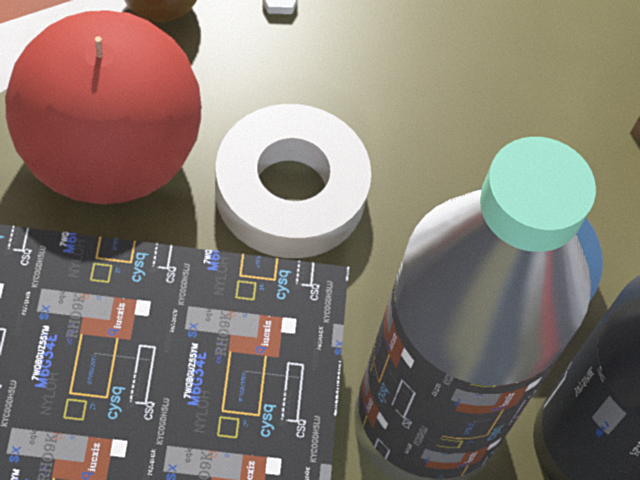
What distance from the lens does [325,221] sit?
21.22 inches

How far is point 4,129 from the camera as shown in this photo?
22.34 inches

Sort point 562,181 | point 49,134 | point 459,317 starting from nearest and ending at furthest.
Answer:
point 562,181 < point 459,317 < point 49,134

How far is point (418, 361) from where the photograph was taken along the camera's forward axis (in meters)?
0.416

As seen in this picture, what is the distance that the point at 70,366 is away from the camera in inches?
19.05

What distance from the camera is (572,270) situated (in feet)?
1.254

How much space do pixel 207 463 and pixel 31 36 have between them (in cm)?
23.4

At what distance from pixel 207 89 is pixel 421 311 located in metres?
0.229

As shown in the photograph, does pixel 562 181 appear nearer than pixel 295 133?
Yes

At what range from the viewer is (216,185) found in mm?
550

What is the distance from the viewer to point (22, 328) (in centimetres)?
48.9

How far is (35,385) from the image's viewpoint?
0.479 m

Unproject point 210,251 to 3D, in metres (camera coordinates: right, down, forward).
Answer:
(-0.044, 0.005, 0.512)

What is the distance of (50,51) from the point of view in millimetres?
504

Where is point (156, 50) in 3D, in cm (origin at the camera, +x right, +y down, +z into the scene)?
(-6.5, -7.6, 51.1)

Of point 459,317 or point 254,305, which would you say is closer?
point 459,317

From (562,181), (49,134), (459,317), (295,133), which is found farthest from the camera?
(295,133)

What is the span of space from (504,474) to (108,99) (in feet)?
0.711

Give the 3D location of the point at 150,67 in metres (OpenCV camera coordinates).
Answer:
(-0.067, -0.068, 0.505)

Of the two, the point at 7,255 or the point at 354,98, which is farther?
the point at 354,98

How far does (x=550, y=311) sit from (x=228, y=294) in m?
0.160

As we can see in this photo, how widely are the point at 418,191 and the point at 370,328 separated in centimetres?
7.2

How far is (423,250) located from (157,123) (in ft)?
0.502
